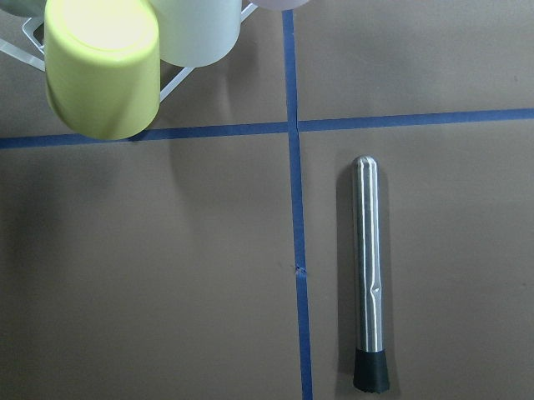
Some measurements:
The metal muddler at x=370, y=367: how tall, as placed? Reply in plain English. Its top is 2.1 cm up.
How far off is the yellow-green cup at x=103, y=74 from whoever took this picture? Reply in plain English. 20.8 cm, roughly.
